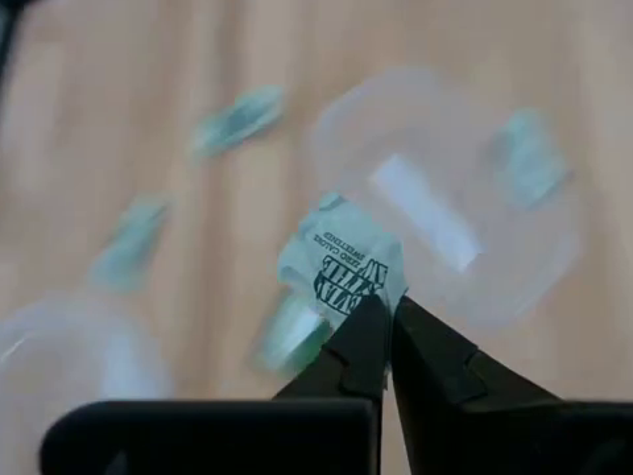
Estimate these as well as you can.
Which is closer to the camera if you compare the surface at (34, 95) and the surface at (439, 157)? The surface at (439, 157).
Compute the depth of the surface at (201, 54) in camera coordinates. 32.1 centimeters.
Camera-to-surface at (396, 442) range? 22.4 centimeters.
Which is farther away in this picture, the surface at (309, 350) or the surface at (49, 198)? The surface at (49, 198).
Determine the distance from the surface at (67, 275) to the surface at (439, 157). 25.0 centimeters.
The surface at (67, 275) — depth? 28.0 centimeters.
